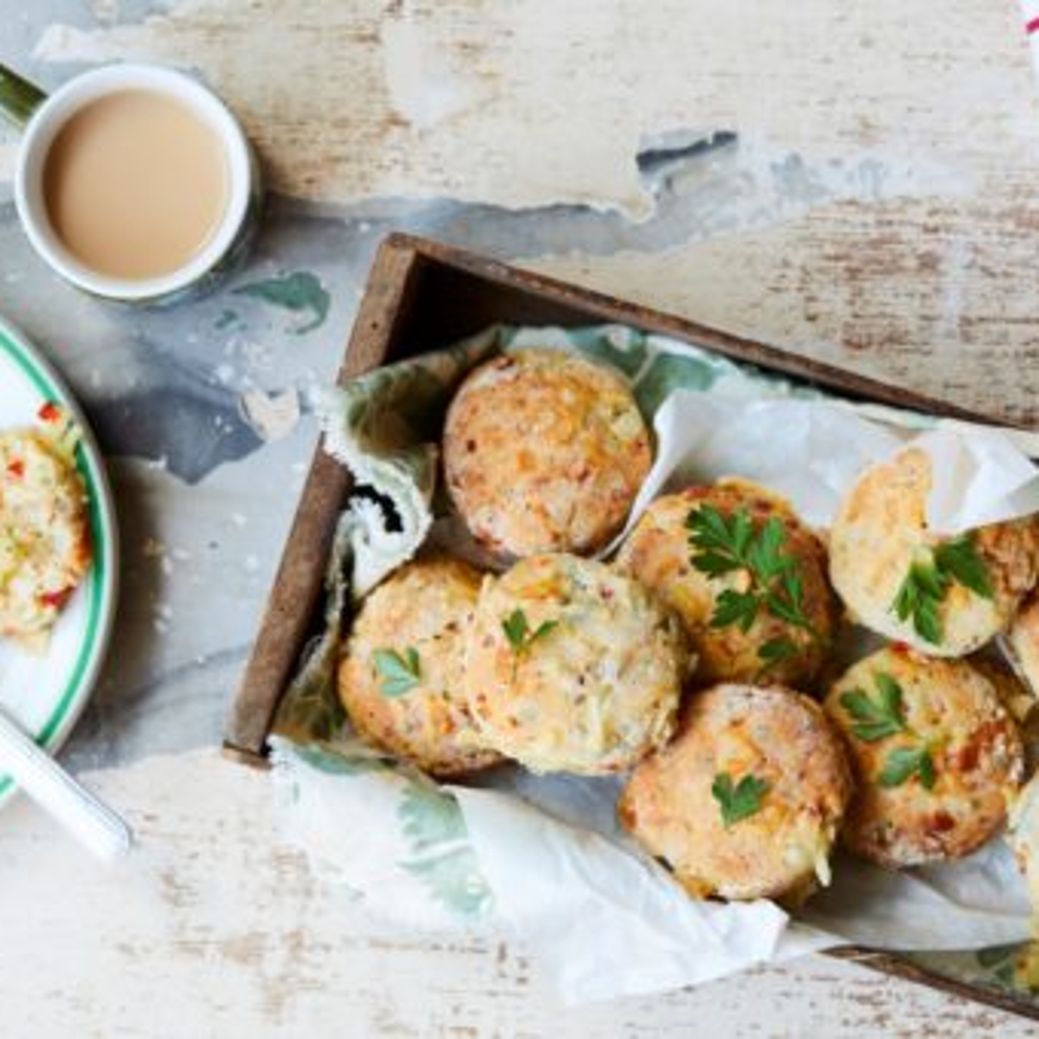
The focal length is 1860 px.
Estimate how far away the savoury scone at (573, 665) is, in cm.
54.8
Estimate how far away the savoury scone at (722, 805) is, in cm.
55.2
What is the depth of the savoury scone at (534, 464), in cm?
59.6
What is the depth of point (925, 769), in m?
0.58
